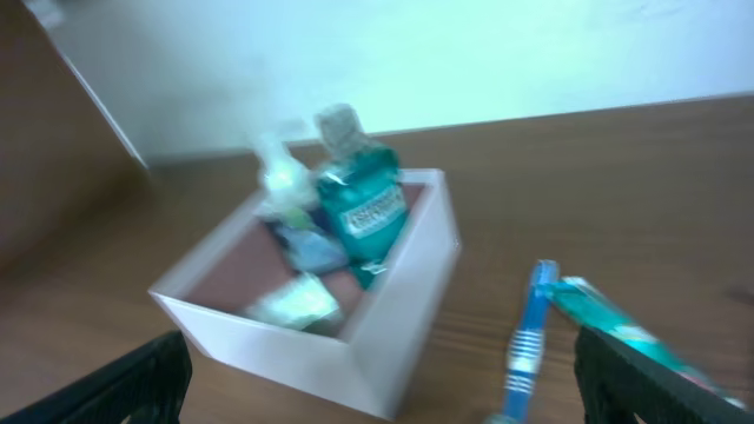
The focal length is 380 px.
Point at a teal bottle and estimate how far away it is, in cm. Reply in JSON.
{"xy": [359, 189], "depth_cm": 31.6}
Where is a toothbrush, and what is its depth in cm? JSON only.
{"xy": [527, 343], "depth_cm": 28.1}
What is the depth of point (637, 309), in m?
0.285
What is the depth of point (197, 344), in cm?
39.0
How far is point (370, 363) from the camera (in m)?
0.246
